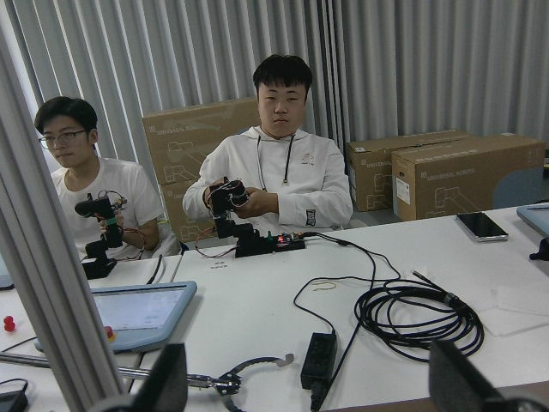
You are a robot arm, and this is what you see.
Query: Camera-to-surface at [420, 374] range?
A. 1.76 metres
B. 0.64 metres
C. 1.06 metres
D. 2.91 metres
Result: B
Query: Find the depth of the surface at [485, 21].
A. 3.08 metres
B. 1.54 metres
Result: A
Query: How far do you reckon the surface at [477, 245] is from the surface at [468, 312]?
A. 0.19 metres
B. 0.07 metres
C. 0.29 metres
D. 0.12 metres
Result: C
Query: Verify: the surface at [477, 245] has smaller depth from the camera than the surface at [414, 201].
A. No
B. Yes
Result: B
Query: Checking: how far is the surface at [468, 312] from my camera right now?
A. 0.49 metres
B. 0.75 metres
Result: B
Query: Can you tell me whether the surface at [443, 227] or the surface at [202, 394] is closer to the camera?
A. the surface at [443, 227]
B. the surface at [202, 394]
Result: B
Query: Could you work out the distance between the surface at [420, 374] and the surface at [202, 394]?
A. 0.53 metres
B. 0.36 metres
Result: B
